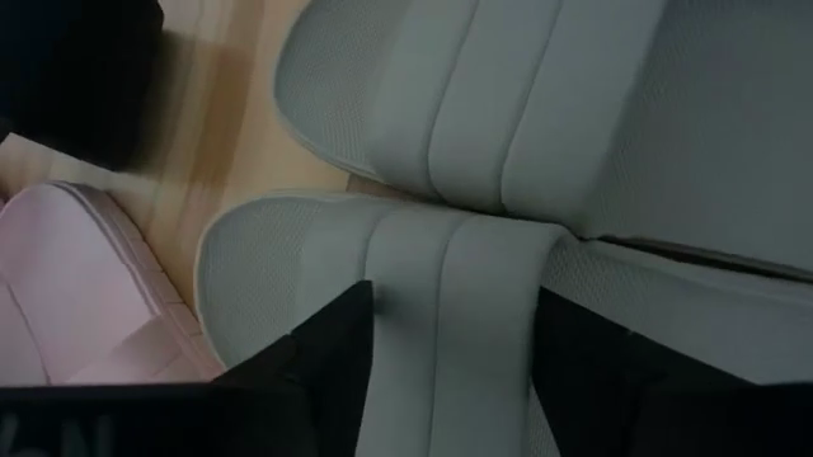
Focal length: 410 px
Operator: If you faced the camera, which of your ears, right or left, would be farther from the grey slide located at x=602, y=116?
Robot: right
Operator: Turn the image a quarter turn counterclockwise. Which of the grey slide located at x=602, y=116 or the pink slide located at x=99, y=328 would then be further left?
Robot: the grey slide
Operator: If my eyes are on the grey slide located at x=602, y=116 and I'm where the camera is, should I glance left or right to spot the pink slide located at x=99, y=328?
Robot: left
